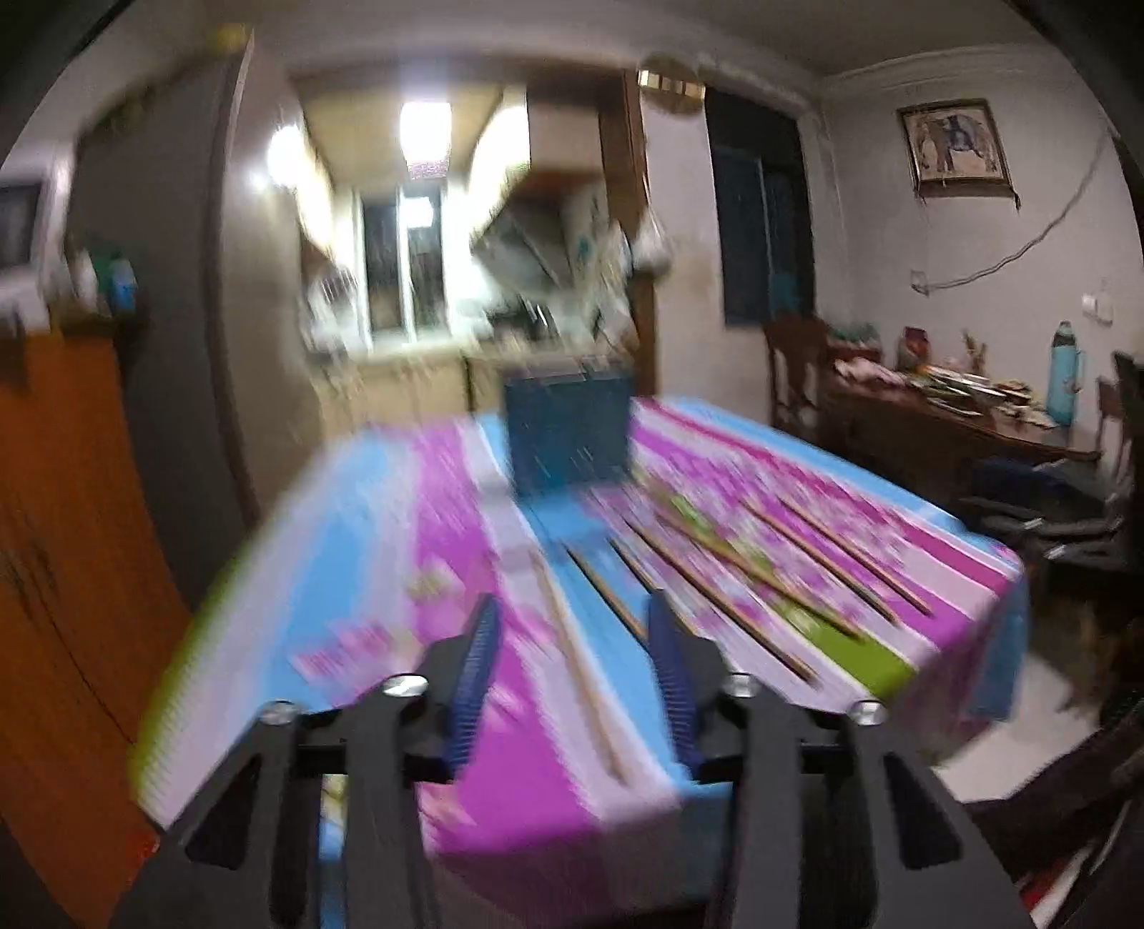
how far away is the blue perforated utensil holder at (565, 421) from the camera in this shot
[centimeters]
45.9 cm
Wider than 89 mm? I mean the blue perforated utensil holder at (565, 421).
Yes
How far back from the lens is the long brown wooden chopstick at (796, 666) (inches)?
9.1 in
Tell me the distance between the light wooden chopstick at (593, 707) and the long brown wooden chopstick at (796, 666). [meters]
0.128 m
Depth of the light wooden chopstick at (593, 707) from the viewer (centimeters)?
22.0 cm
